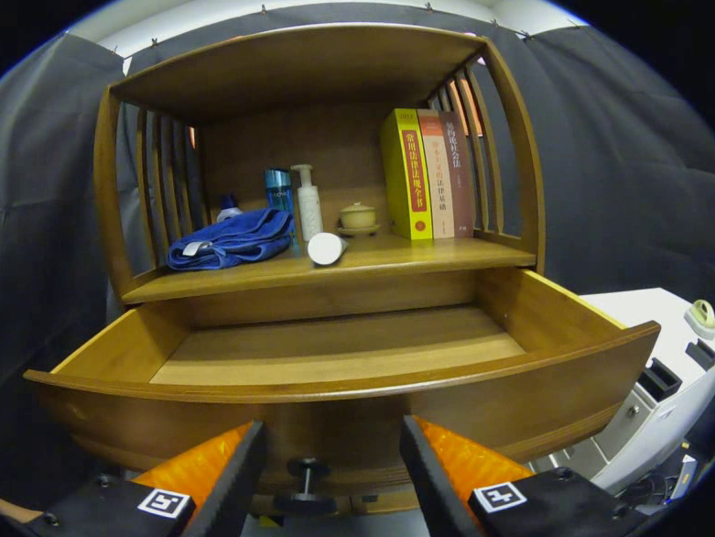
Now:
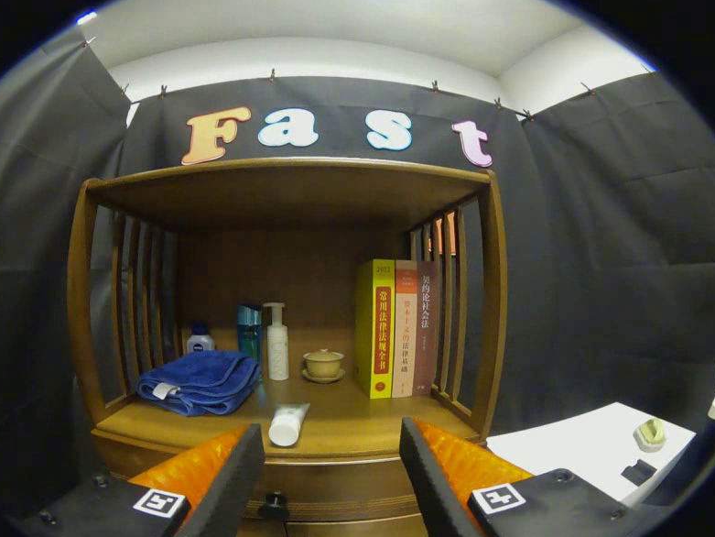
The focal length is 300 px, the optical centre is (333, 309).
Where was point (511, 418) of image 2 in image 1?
hidden
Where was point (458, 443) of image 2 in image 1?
on the gripper
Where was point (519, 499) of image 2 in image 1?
on the gripper
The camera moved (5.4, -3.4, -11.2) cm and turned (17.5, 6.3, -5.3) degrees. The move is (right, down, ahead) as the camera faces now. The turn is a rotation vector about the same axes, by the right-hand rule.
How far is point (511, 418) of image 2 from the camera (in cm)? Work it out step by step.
Same point in image 1: hidden, so can't triangulate
Depth ≈ 105.2 cm
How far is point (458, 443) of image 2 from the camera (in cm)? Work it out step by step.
Same point in image 1: it moves with the camera, so can't triangulate
Depth ≈ 10.9 cm
